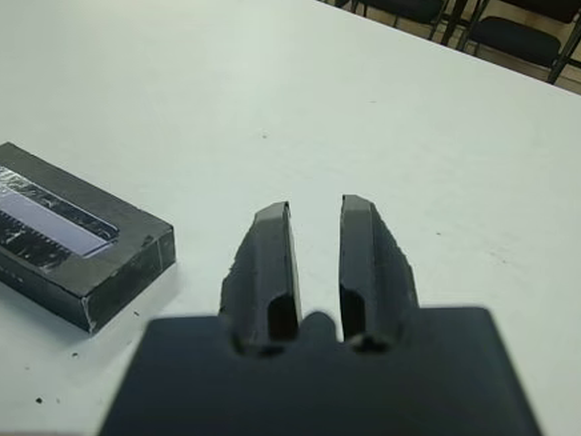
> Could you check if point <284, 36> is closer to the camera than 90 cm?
Yes
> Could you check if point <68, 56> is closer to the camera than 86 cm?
Yes
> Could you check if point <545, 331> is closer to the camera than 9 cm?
No
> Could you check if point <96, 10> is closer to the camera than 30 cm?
No
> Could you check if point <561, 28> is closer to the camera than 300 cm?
Yes
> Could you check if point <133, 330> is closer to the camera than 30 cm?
Yes
